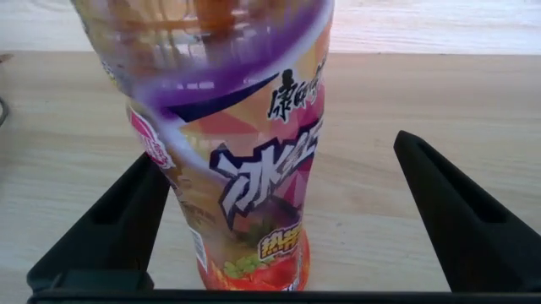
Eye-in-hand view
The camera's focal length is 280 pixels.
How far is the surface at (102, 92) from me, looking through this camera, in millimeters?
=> Close to 373 millimeters.
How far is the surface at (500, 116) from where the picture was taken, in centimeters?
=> It's 27.6 centimeters away.
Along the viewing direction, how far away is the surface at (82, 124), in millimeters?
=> Looks like 318 millimeters.
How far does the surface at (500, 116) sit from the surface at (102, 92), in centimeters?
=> Close to 47.7 centimeters.
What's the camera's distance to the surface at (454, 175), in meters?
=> Approximately 0.089 meters.
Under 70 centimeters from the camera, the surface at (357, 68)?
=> Yes
